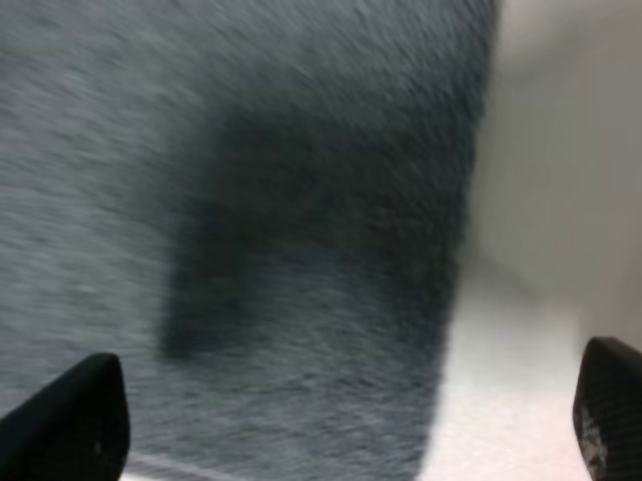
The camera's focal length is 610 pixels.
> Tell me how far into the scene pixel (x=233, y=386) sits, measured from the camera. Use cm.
13.1
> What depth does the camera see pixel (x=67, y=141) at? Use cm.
12.5
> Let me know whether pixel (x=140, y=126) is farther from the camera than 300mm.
No
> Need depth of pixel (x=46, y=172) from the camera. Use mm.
127
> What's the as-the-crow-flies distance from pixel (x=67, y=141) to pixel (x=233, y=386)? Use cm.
6.1
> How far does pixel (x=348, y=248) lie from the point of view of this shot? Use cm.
12.2
